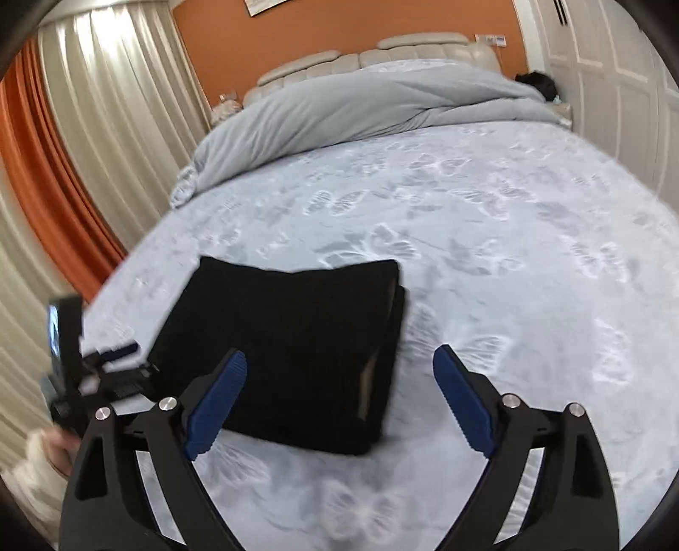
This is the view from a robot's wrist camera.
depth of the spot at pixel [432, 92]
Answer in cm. Around 72.8cm
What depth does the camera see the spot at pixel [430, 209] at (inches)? Around 15.9in
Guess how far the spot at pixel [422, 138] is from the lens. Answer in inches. Around 27.8in
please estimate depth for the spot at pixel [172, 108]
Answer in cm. Around 147.7cm
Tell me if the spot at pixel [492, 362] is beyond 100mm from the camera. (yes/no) Yes
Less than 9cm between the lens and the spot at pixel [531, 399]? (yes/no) No
